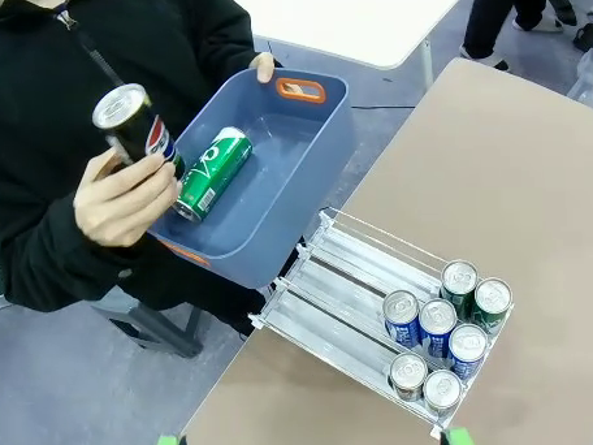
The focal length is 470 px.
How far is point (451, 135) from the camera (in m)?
0.88
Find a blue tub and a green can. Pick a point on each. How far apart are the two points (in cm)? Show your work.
Blue tub: at (301, 129), depth ≈ 63.3 cm
Green can: at (223, 160), depth ≈ 58.5 cm
Offset in the image plane ≈ 11.6 cm
Depth offset = 63.3 - 58.5 = 4.8 cm
Total distance = √(offset in the image plane² + depth offset²) = √(11.6² + 4.8²) = 12.6 cm
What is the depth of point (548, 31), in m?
2.09
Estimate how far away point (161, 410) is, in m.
1.79
